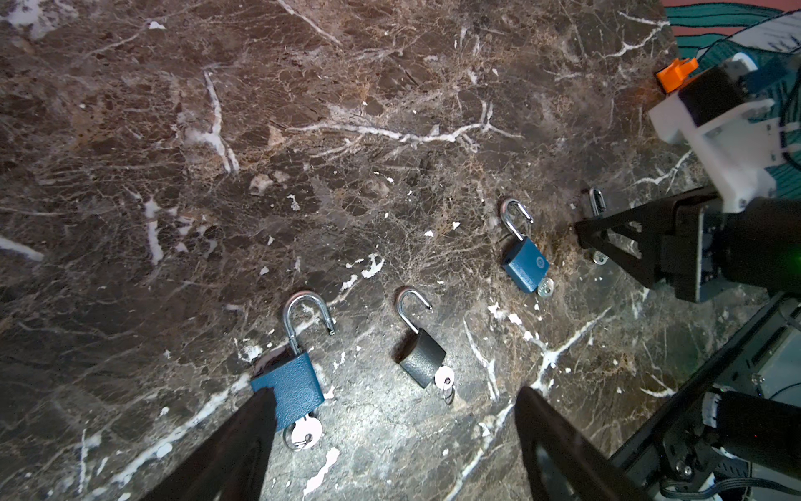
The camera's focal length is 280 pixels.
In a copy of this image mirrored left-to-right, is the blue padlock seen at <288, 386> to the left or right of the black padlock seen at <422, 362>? right
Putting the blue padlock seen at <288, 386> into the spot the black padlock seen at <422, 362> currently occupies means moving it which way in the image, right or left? right
